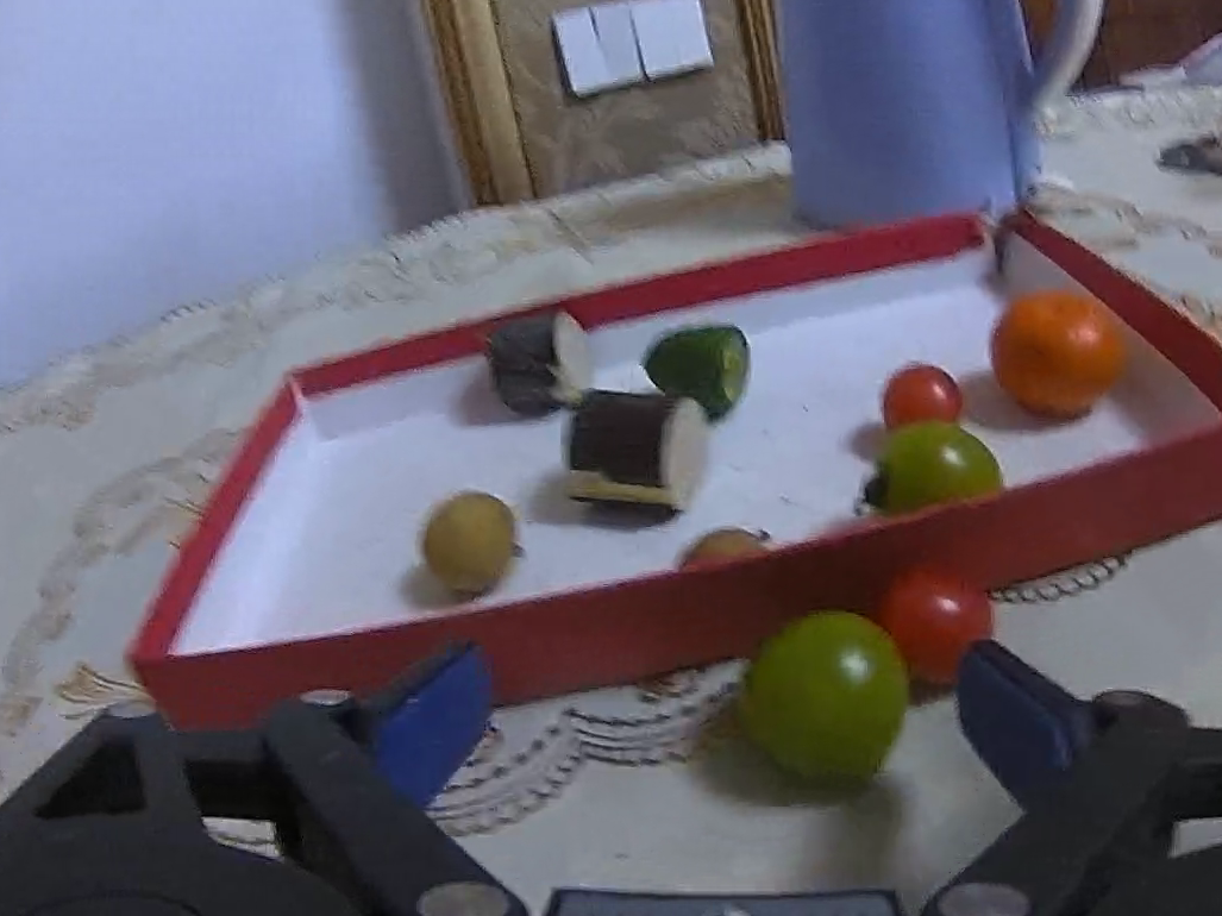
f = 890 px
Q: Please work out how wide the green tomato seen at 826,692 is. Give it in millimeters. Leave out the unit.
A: 33
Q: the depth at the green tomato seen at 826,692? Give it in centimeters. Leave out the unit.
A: 16.6
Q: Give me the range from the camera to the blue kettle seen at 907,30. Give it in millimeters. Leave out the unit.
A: 421
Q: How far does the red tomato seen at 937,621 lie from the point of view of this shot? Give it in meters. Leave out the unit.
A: 0.186
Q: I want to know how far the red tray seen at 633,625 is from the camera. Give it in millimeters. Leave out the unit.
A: 199
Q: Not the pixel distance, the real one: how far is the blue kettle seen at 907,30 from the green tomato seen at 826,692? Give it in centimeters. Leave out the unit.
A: 37.2
